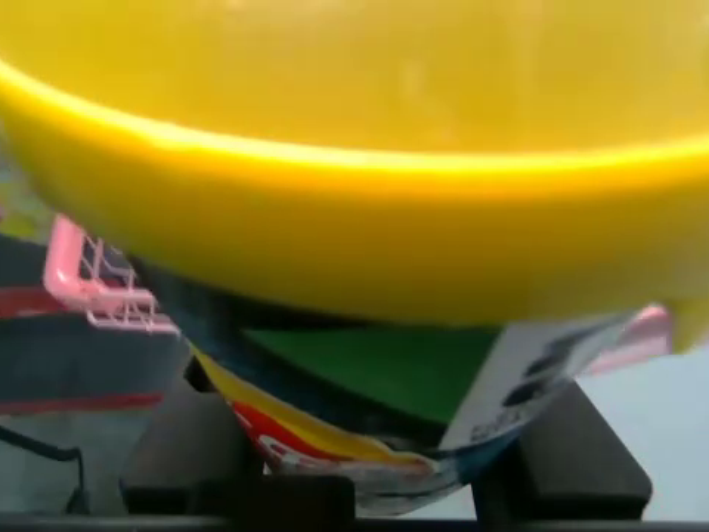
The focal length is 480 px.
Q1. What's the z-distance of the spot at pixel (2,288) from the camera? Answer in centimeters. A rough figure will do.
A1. Depth: 54 cm.

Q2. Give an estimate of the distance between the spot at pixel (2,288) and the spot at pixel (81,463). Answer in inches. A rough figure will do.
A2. The distance is about 22 in.

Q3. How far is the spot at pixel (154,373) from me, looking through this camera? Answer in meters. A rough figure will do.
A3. The spot at pixel (154,373) sits about 0.89 m away.

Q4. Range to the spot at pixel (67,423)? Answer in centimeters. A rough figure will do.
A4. 95 cm or so.

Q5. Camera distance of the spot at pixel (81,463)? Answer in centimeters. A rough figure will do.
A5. The depth is 93 cm.

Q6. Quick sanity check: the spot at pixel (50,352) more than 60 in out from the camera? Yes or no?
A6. No

